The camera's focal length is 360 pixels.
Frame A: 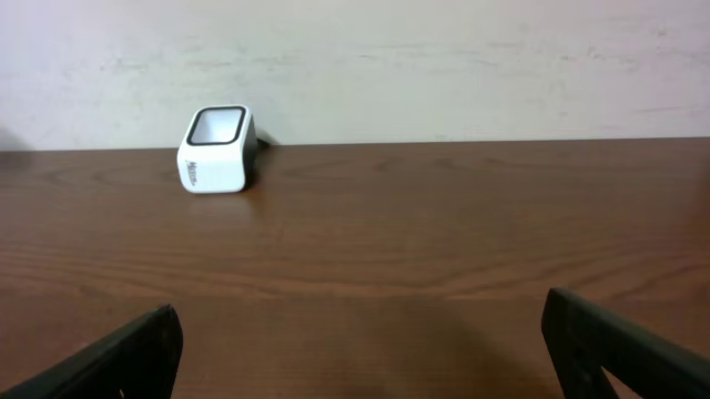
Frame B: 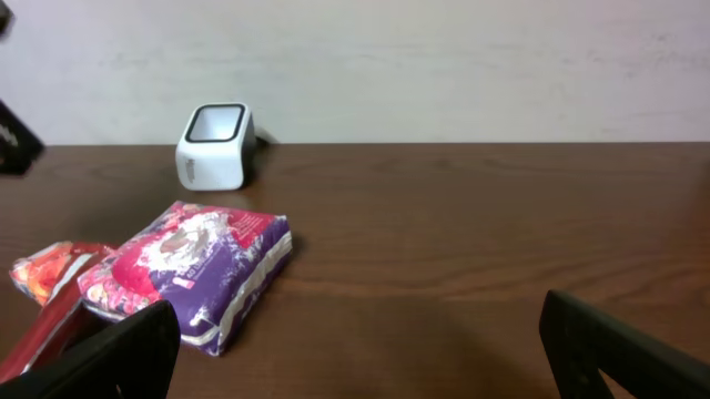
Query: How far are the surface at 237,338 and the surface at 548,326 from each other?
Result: 25.1cm
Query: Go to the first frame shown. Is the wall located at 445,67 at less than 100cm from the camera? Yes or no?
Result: yes
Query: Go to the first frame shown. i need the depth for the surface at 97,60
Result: 55.4cm
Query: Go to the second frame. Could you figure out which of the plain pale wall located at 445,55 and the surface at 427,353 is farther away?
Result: the plain pale wall located at 445,55
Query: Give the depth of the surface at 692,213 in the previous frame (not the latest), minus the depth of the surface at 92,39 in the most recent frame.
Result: -14.2cm
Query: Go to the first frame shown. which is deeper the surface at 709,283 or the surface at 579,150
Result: the surface at 579,150
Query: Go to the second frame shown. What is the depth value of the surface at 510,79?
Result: 54.5cm
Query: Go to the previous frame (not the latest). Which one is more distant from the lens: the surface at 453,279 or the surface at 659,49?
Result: the surface at 659,49
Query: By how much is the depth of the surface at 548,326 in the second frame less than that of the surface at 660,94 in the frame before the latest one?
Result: 45.6cm
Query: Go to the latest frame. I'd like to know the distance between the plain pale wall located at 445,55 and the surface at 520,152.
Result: 18.7cm
